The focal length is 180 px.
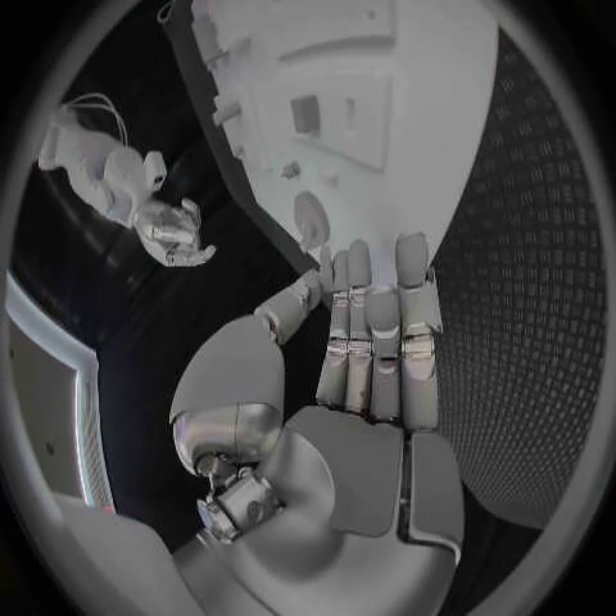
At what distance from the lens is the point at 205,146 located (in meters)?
0.820

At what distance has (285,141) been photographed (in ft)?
0.523

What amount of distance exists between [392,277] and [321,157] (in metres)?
0.111

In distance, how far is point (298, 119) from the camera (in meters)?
0.097

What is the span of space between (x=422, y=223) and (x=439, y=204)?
18 millimetres

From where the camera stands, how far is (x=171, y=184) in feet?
2.601

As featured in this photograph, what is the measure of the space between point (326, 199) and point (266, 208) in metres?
0.224

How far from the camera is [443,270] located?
0.345 feet

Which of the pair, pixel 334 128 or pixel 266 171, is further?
pixel 266 171

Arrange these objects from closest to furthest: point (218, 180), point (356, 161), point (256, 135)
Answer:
point (356, 161) → point (256, 135) → point (218, 180)

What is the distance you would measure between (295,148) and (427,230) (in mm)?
144

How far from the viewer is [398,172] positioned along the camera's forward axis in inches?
3.58

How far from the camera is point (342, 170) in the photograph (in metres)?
0.127

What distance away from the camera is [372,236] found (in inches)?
5.71

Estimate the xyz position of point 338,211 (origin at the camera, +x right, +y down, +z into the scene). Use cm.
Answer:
(2.8, -7.7, 16.4)

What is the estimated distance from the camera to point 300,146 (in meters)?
0.147

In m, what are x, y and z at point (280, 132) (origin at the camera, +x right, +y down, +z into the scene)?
(-0.033, -0.154, 0.154)

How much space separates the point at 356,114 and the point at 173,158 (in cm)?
126.2

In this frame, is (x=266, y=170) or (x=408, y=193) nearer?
(x=408, y=193)

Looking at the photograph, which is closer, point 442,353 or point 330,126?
point 330,126

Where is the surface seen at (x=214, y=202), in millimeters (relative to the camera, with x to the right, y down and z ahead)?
(-677, -598, 1046)

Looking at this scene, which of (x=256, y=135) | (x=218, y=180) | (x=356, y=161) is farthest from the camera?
(x=218, y=180)

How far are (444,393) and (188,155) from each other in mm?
1411
